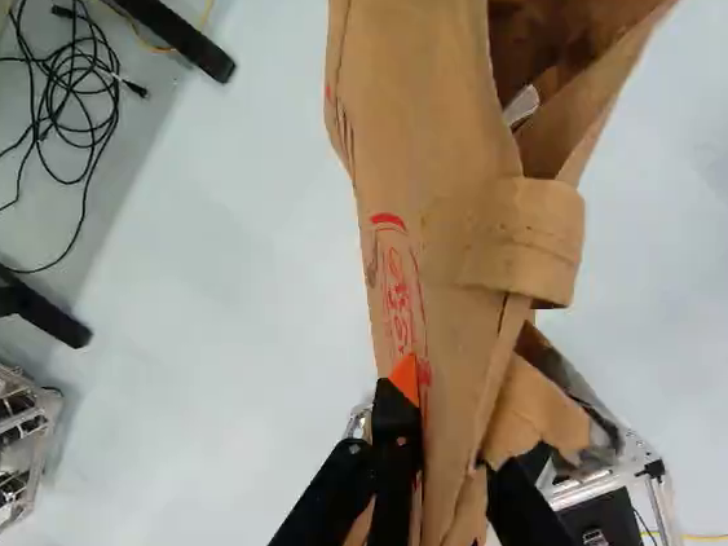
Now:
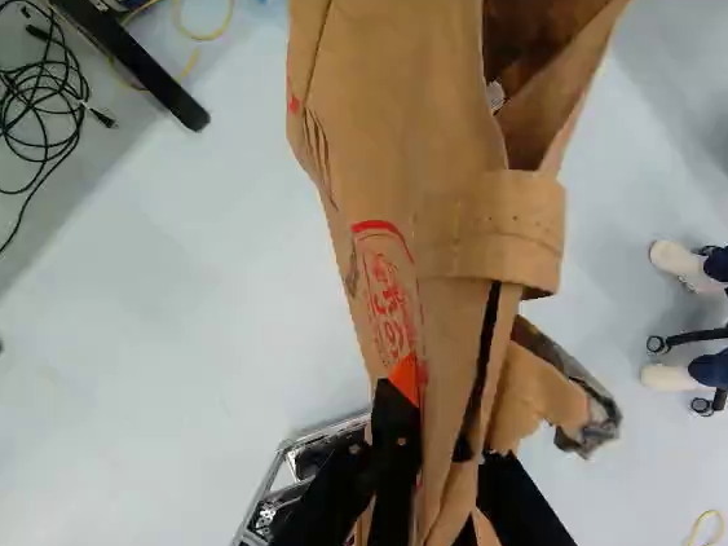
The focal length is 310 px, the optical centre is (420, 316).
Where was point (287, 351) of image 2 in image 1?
[348, 315]
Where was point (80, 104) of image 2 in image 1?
[113, 77]
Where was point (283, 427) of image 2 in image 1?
[355, 395]
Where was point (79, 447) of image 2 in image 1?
[173, 420]
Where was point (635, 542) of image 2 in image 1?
out of view
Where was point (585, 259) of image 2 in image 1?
[705, 165]
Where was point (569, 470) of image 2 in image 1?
[685, 434]
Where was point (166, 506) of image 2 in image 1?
[256, 472]
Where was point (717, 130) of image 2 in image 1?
out of view
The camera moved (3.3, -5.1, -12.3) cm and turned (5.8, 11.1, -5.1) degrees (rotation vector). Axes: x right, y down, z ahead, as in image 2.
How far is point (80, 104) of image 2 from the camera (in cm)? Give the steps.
Same point in image 1: (113, 77)
Lens distortion: too large to triangulate
Estimated depth ≈ 78.4 cm
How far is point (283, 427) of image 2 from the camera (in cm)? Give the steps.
Same point in image 1: (355, 395)
Lens distortion: small
With the camera's turn undone = (355, 395) rotated by (-5.8, -11.1, 5.1) degrees = (276, 426)
Disparity in x = 276 − 283 = -7 px, too small to triangulate
Estimated depth ≈ 99.8 cm
